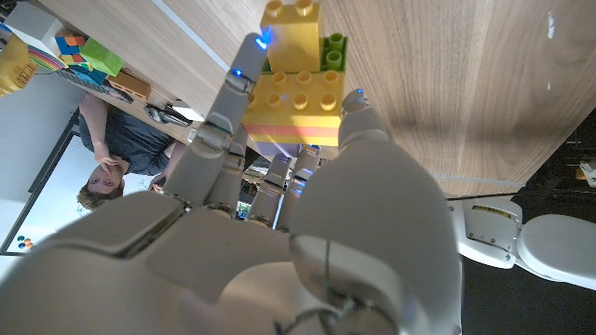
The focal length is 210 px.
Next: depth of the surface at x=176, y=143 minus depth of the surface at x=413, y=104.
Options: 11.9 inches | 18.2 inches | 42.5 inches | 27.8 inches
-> 42.5 inches
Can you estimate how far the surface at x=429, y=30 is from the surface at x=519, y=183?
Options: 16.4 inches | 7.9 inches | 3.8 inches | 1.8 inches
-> 16.4 inches
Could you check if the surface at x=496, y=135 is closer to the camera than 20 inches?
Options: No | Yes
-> Yes
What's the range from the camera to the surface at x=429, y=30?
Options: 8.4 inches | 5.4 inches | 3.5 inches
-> 8.4 inches
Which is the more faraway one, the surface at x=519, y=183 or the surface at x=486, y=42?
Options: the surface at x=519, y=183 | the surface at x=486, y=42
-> the surface at x=519, y=183
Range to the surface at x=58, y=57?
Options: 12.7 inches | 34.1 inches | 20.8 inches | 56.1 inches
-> 20.8 inches
